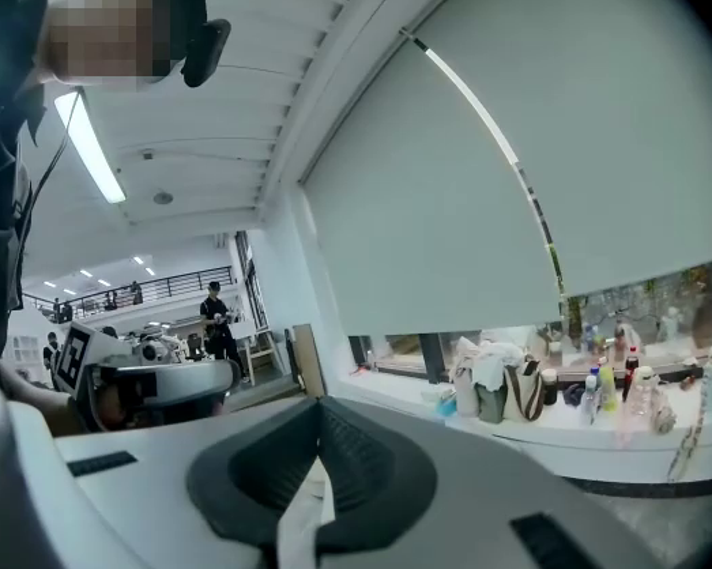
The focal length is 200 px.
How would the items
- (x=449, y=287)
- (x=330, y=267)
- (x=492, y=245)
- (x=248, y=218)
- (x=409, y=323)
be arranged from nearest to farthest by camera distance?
(x=492, y=245), (x=449, y=287), (x=409, y=323), (x=330, y=267), (x=248, y=218)

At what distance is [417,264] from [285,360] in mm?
2538

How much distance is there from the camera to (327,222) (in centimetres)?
200.4

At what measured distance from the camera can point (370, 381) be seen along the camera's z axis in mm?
1663

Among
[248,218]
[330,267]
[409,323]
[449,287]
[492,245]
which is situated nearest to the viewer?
[492,245]

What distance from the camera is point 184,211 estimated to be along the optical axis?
2.195 metres

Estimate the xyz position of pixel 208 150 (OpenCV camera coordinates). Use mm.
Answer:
(-1454, -1426, 1589)

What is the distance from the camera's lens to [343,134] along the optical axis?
5.187 feet

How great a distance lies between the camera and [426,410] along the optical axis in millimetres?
1075

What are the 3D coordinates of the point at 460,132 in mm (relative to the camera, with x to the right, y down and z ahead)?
(567, -790, 910)

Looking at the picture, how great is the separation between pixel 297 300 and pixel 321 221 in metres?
0.981

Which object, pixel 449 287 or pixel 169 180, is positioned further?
pixel 169 180

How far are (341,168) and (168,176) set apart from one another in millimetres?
1917

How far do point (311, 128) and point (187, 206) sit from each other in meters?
1.941

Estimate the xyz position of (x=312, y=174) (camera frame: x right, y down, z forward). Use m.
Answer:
(-0.448, -1.208, 2.078)

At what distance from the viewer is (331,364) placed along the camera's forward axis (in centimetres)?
195.2

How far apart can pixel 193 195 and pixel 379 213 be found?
7.740 ft

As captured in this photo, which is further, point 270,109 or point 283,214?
point 283,214

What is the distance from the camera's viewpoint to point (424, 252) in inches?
48.47

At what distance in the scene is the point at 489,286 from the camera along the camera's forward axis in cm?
95.7

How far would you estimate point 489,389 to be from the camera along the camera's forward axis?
0.777 meters

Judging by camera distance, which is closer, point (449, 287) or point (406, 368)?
point (449, 287)

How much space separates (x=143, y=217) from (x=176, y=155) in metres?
1.199
